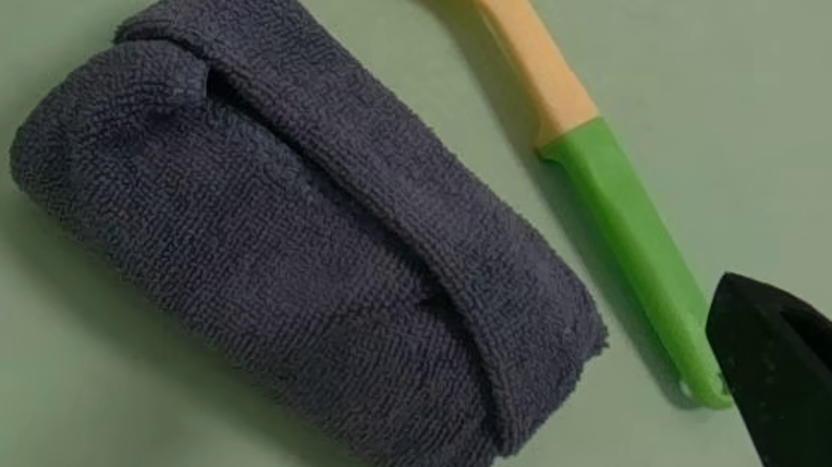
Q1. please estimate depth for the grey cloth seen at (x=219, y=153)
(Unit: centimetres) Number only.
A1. 17.6

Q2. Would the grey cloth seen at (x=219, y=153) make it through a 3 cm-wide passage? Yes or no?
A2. No.

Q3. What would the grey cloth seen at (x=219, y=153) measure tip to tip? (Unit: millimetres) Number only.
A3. 106

